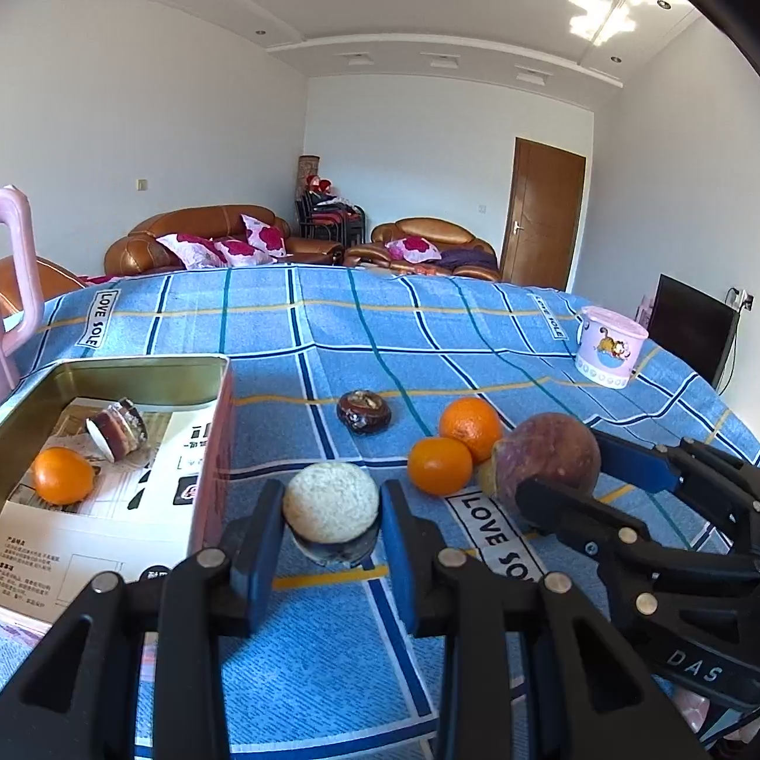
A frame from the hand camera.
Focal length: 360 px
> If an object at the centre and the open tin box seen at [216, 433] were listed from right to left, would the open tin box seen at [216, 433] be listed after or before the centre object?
after
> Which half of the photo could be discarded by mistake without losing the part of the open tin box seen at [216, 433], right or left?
right
